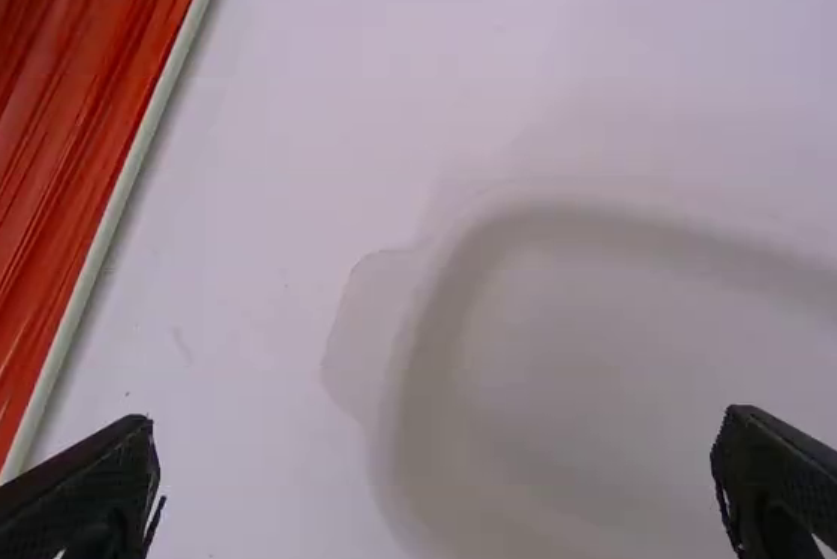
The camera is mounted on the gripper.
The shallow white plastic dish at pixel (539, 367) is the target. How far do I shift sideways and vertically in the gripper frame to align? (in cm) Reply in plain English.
Aligning the claw with the shallow white plastic dish at pixel (539, 367) in the gripper frame takes 4.0 centimeters to the right and 8.0 centimeters down.
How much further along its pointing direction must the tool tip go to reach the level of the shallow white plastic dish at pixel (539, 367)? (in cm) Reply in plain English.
The axial distance from the jaws to the shallow white plastic dish at pixel (539, 367) is 11.7 centimeters.
